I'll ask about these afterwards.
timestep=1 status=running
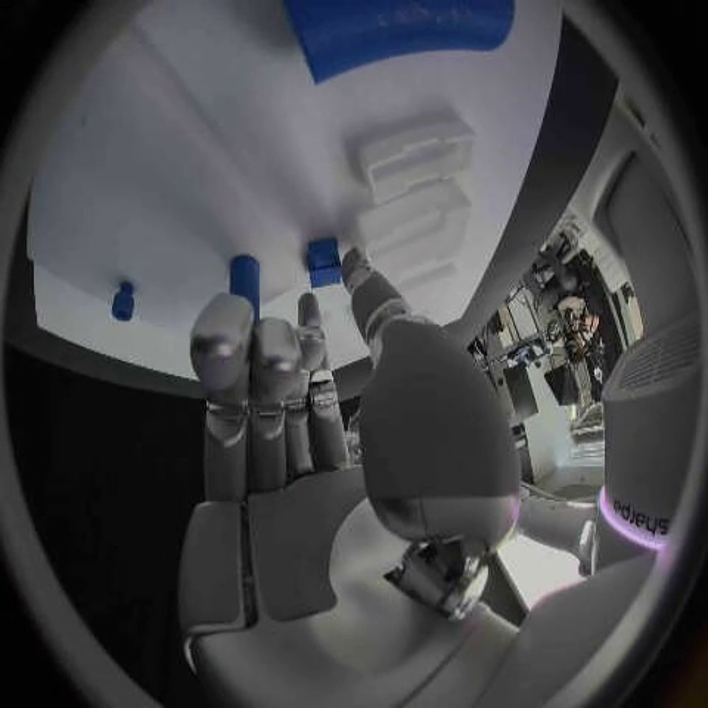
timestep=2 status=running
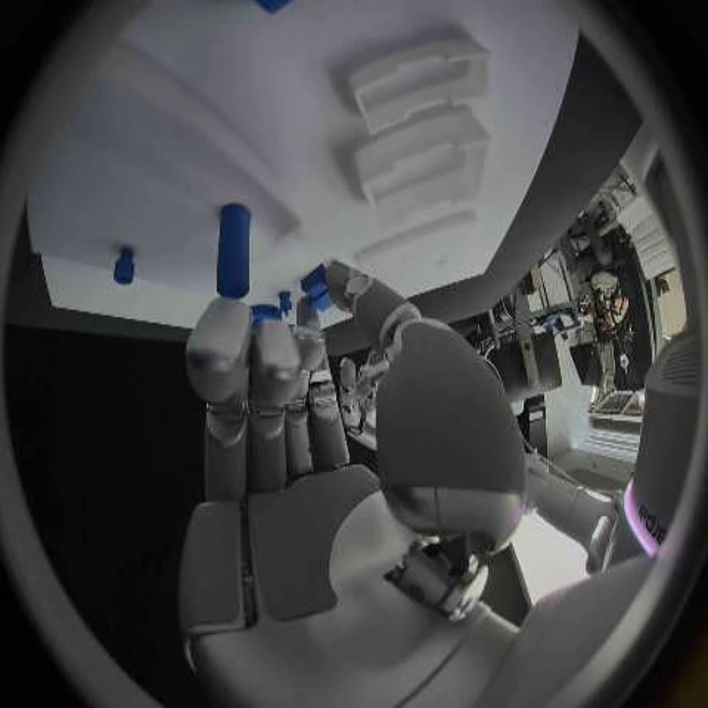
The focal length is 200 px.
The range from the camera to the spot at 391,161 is 8 centimetres.
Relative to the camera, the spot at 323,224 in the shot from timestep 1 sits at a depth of 10 centimetres.
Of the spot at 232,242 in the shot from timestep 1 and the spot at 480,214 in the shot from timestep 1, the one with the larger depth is the spot at 480,214 in the shot from timestep 1.
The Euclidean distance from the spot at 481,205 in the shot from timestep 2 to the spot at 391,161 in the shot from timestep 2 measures 10 centimetres.
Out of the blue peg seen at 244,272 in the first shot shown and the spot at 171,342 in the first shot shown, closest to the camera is the blue peg seen at 244,272 in the first shot shown.
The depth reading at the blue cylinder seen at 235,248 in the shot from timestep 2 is 8 centimetres.
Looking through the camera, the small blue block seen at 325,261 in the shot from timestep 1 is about 11 centimetres away.
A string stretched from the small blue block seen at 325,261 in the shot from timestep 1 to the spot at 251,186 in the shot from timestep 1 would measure 5 centimetres.
